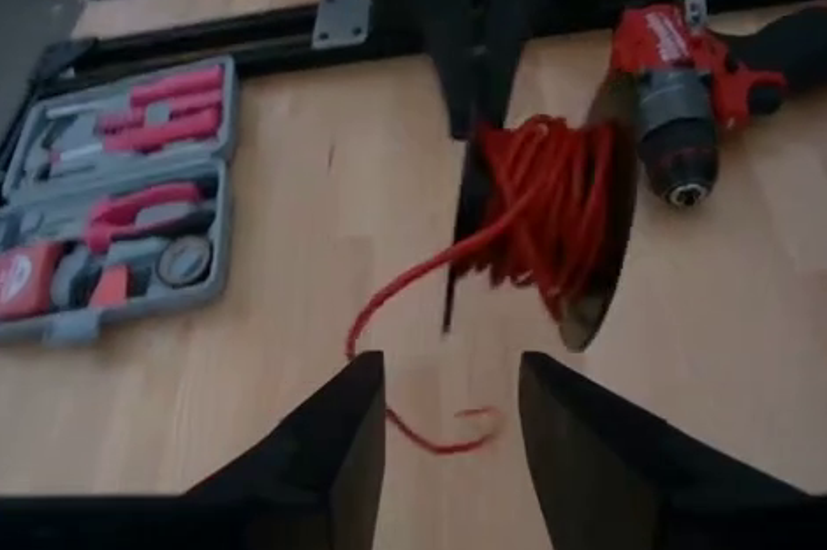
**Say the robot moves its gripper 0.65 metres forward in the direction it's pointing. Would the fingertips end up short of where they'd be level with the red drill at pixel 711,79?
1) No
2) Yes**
1)

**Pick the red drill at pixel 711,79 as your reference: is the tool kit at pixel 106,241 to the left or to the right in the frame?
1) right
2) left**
2)

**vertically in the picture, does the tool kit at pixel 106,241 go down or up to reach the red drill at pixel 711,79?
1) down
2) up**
2)

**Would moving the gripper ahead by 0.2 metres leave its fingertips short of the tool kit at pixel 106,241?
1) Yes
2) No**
1)

